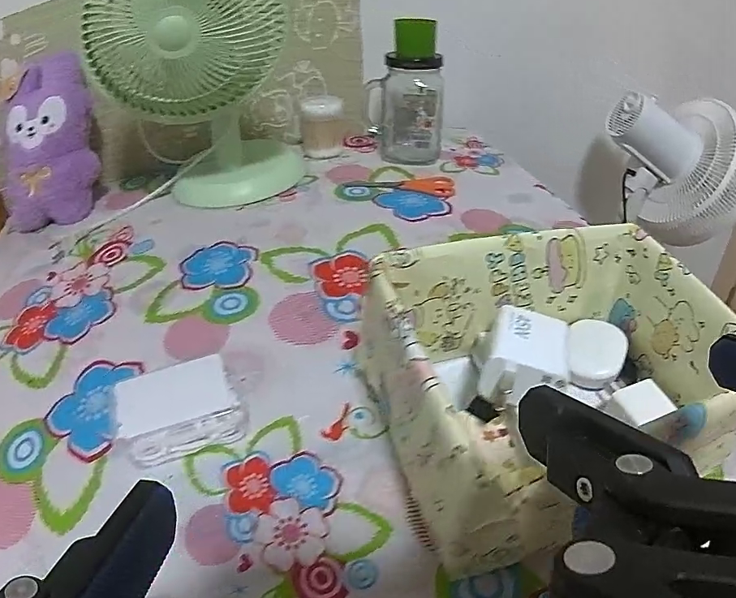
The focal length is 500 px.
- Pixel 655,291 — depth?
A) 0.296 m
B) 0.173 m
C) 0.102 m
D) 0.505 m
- A)
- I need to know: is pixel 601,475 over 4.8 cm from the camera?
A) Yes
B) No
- A)
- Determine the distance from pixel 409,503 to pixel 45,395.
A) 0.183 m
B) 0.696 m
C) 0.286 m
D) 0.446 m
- C)
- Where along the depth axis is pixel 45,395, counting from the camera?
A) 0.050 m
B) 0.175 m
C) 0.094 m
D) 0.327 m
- D)
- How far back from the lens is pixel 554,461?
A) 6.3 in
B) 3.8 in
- B)
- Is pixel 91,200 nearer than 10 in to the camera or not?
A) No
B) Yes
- A)
